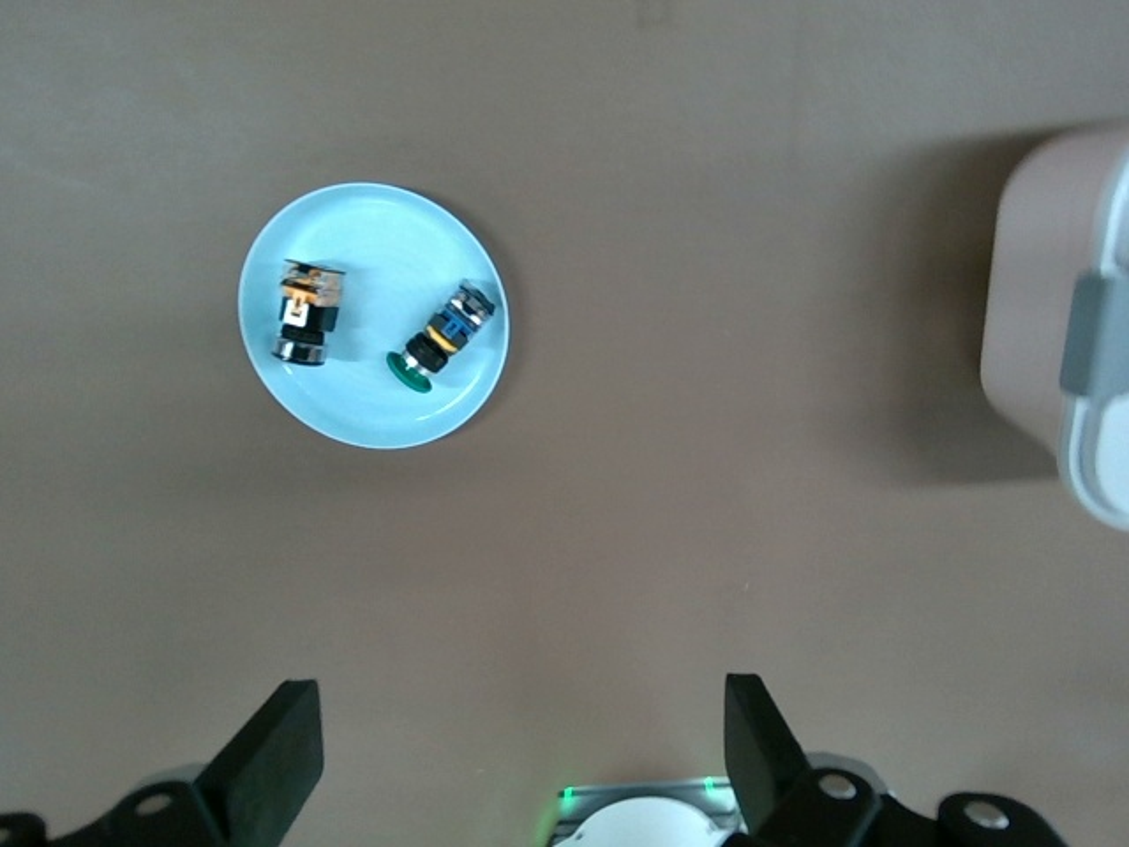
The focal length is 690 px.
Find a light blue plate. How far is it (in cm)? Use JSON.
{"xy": [401, 247], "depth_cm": 46.8}
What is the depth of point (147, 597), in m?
0.568
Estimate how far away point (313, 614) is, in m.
0.575
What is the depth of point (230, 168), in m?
0.451
